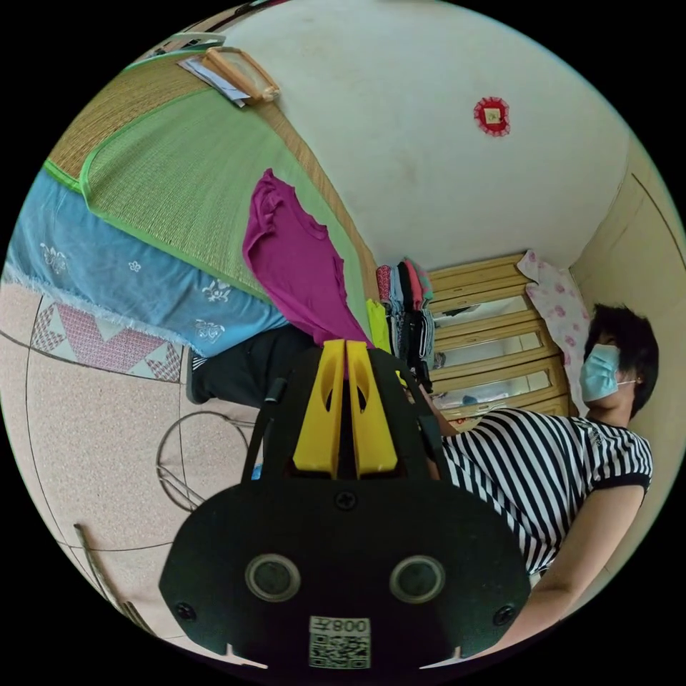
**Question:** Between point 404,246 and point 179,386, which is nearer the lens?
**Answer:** Point 179,386 is the nearer one.

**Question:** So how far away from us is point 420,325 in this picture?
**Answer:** It's roughly 1.35 m from the lens.

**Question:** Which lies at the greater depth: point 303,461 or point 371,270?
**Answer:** It would be point 371,270.

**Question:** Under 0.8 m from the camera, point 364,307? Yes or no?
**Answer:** no

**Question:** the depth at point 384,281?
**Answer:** Depth: 1.44 m.

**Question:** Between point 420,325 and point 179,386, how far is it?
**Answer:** Just about 1.41 m.

